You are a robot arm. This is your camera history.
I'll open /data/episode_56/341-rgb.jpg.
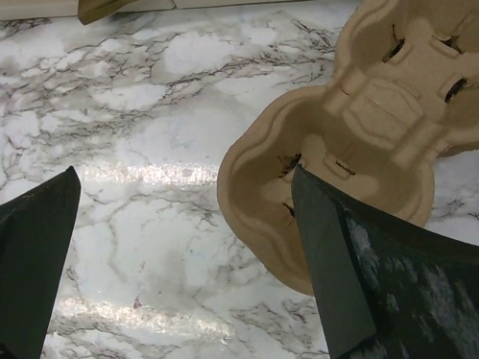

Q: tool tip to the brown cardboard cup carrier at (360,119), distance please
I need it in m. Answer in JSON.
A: {"result_m": 0.119}
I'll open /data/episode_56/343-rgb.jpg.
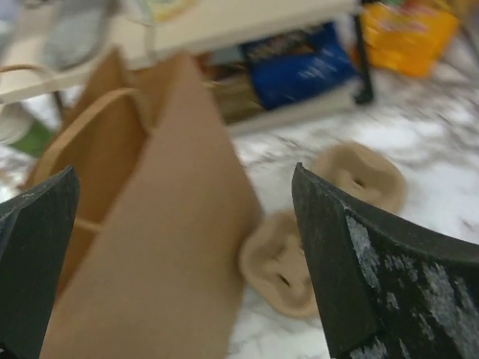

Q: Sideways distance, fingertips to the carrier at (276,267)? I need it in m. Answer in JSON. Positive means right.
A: {"right_m": 0.101}
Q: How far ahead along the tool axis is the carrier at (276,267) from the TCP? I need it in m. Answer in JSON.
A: {"result_m": 0.088}
